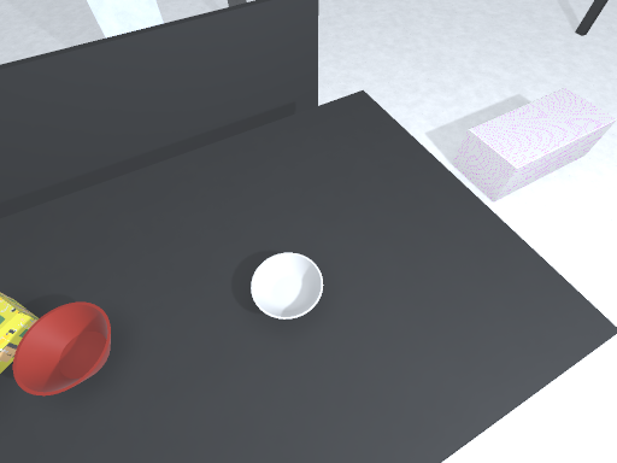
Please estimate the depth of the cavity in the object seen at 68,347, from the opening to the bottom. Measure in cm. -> 5 cm
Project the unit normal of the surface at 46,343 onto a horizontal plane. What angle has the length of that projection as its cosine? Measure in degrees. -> 27°
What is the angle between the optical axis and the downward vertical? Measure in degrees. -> 34°
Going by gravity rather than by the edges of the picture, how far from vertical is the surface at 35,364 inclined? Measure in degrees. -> 27°
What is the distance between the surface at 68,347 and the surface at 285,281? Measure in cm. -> 33 cm
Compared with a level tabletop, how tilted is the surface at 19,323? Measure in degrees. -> 90°
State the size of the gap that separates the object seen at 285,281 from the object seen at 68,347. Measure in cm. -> 19 cm
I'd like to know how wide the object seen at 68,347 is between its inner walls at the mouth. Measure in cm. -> 11 cm
